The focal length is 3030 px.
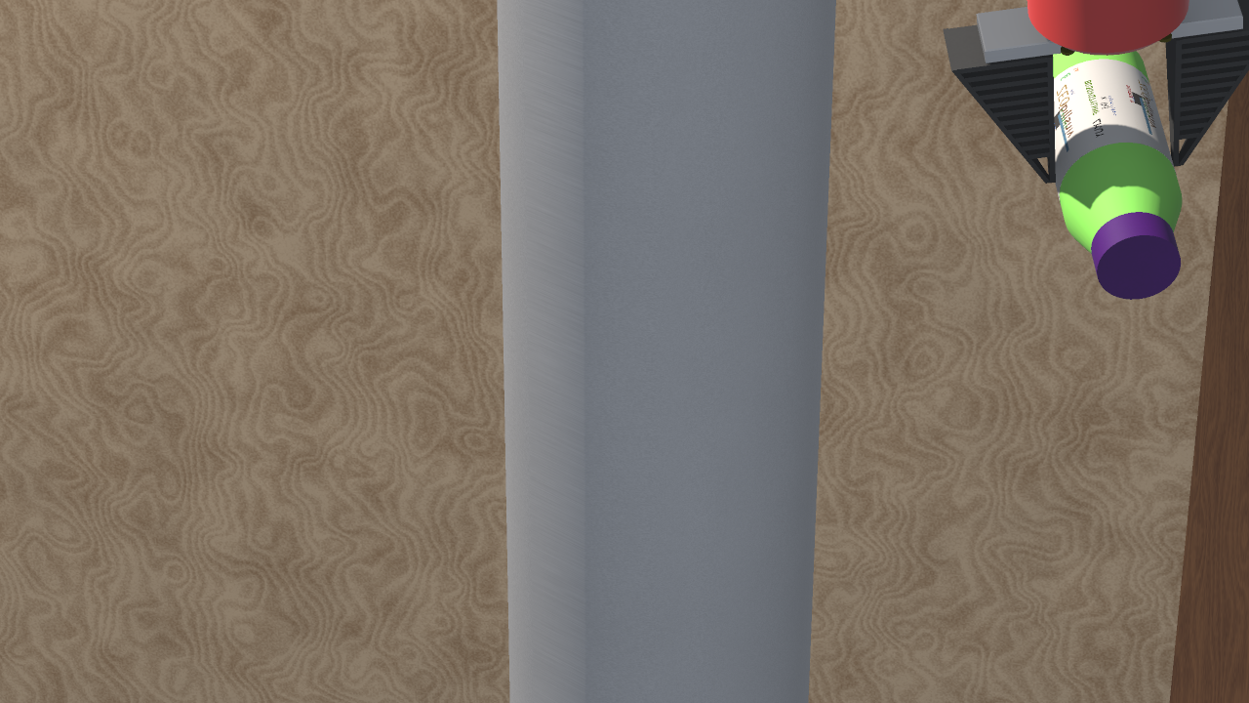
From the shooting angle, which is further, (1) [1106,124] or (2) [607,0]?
(1) [1106,124]

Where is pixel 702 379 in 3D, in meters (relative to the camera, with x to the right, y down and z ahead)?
(0.017, 0.006, 0.665)

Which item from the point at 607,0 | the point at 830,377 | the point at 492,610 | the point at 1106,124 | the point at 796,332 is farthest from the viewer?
the point at 492,610

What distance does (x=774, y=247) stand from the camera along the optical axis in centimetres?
65.8

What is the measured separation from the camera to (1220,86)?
1087 millimetres

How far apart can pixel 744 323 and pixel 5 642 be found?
89.7 cm

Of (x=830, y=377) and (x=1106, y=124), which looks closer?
(x=1106, y=124)

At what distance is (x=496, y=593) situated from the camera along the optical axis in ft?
4.619

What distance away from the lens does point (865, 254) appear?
127.6cm

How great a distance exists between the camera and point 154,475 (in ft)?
4.629

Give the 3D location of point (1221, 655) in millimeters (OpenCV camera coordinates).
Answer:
(566, 288, 2877)

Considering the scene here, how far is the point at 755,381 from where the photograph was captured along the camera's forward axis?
67.1cm

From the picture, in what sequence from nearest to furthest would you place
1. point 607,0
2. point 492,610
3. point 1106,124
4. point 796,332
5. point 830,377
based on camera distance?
point 607,0 < point 796,332 < point 1106,124 < point 830,377 < point 492,610

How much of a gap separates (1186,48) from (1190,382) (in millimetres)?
242

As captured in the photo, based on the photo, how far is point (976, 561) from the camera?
1.346 meters

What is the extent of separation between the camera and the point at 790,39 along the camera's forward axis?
0.636 m

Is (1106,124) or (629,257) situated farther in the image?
(1106,124)

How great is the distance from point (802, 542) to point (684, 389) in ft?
0.207

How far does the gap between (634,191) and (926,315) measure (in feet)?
2.150

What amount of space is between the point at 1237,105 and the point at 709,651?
3258 millimetres

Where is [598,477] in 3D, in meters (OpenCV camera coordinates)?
(-0.006, 0.028, 0.680)

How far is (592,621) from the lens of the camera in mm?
699

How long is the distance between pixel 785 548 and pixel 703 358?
60 millimetres
